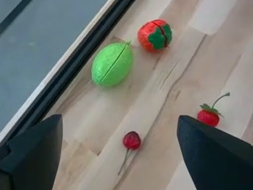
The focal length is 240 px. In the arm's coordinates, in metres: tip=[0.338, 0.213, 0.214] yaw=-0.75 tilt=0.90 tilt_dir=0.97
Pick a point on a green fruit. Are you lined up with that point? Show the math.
Green fruit: pixel (112, 65)
Where the gripper would land if lowered straight down: (140, 185)
Gap right in the picture ≈ -0.022 m
Gap up in the picture ≈ 0.139 m
Picture right, in the arm's axes = (cos(yaw), sin(yaw)) = (cos(-0.75), sin(-0.75)) = (0.732, -0.682)
Picture up, in the arm's axes = (-sin(yaw), cos(yaw)) = (0.682, 0.732)
Move = gap right × picture right + gap up × picture up = -0.022 × (0.732, -0.682) + 0.139 × (0.682, 0.732) = (0.079, 0.117) m
Goal = tip + move = (0.338, 0.213) + (0.079, 0.117) = (0.417, 0.330) m
Length of the move = √(0.079² + 0.117²) = 0.141 m
Lined up (within 0.02 m)? 0.141 ≥ 0.02, so no
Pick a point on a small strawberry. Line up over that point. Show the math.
Small strawberry: pixel (208, 115)
Where the gripper would land if lowered straight down: (140, 185)
Gap right in the picture ≈ 0.087 m
Gap up in the picture ≈ 0.070 m
Picture right, in the arm's axes = (cos(yaw), sin(yaw)) = (cos(-0.75), sin(-0.75)) = (0.732, -0.682)
Picture up, in the arm's axes = (-sin(yaw), cos(yaw)) = (0.682, 0.732)
Move = gap right × picture right + gap up × picture up = 0.087 × (0.732, -0.682) + 0.070 × (0.682, 0.732) = (0.111, -0.008) m
Goal = tip + move = (0.338, 0.213) + (0.111, -0.008) = (0.449, 0.205) m
Length of the move = √(0.111² + (-0.008)²) = 0.111 m
Lined up to begin with (within 0.02 m)? 0.111 ≥ 0.02, so no
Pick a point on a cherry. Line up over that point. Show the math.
Cherry: pixel (132, 141)
Where the gripper would land if lowered straight down: (140, 185)
Gap right in the picture ≈ -0.005 m
Gap up in the picture ≈ 0.047 m
Picture right, in the arm's axes = (cos(yaw), sin(yaw)) = (cos(-0.75), sin(-0.75)) = (0.732, -0.682)
Picture up, in the arm's axes = (-sin(yaw), cos(yaw)) = (0.682, 0.732)
Move = gap right × picture right + gap up × picture up = -0.005 × (0.732, -0.682) + 0.047 × (0.682, 0.732) = (0.028, 0.038) m
Goal = tip + move = (0.338, 0.213) + (0.028, 0.038) = (0.366, 0.251) m
Length of the move = √(0.028² + 0.038²) = 0.047 m
Lined up to begin with (within 0.02 m)? 0.047 ≥ 0.02, so no
